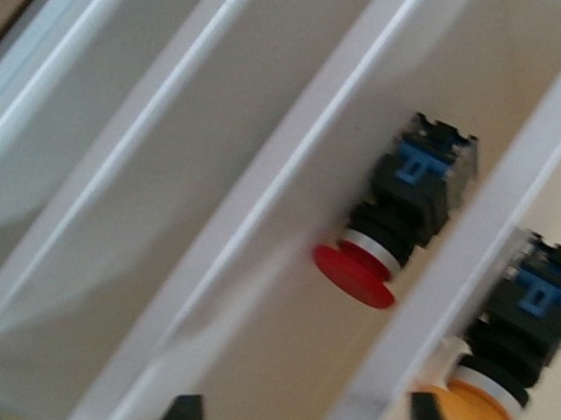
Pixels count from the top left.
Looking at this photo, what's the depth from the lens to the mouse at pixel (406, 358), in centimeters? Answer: I can't see the mouse here.
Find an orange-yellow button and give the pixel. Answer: (474, 413)
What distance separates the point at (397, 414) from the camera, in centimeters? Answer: About 16.4cm from the camera.
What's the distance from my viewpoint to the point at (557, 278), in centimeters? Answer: That's 18.6cm.
